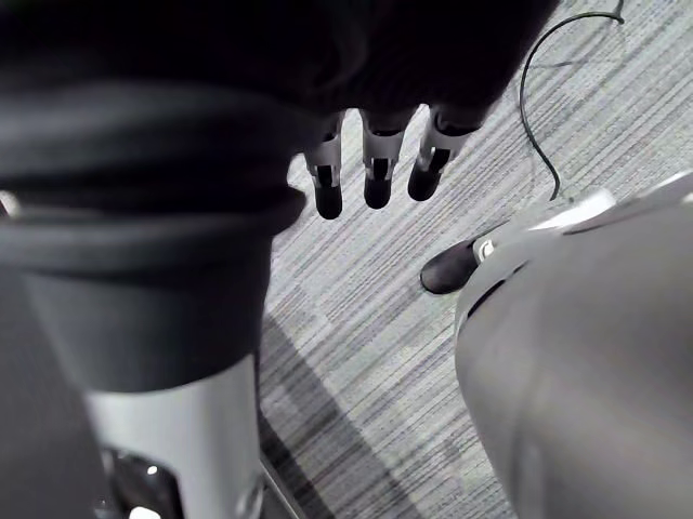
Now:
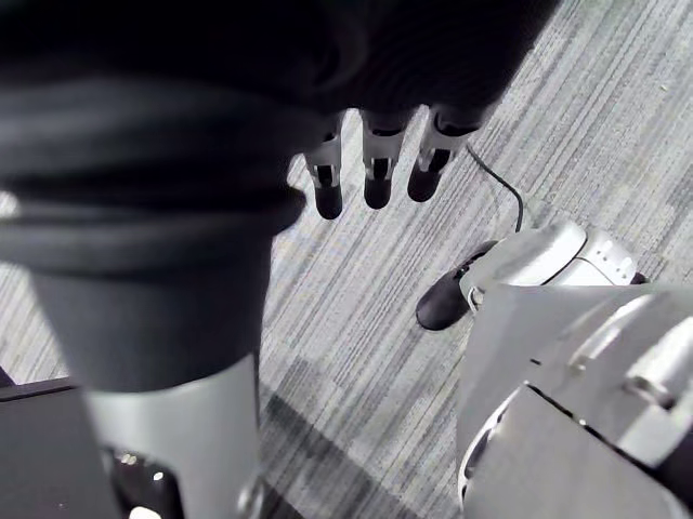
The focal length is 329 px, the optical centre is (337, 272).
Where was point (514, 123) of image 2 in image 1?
[579, 102]
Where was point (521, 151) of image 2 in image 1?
[576, 134]
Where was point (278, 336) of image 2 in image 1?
[284, 264]
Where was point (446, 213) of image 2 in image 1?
[480, 181]
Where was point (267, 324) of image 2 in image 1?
[275, 250]
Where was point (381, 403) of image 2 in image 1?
[365, 347]
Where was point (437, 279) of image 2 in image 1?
[451, 245]
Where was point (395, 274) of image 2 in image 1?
[411, 230]
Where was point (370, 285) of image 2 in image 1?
[384, 236]
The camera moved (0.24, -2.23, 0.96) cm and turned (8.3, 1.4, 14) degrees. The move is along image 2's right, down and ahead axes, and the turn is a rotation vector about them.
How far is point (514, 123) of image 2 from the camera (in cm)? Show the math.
Match in image 1: (579, 102)
Lens distortion: small
Without the rotation = (579, 102) rotated by (-8.3, -1.4, -14) degrees = (512, 114)
Shift in y = 114 - 123 = -9 px, too small to triangulate
Depth: about 58.4 cm
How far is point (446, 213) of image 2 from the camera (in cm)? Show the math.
Match in image 1: (480, 181)
Lens distortion: small
Without the rotation = (480, 181) rotated by (-8.3, -1.4, -14) degrees = (446, 202)
Shift in y = 202 - 213 = -11 px
Pixels from centre = 202 - 272 = -70 px
Depth = (focal length * move down - pixels from centre * move ahead) / shift = (329 * (-2.23) - (-70) * 0.96) / (-11) = (-733.67 - (-67.2)) / (-11) = -666.47 / (-11) = 60.6 cm
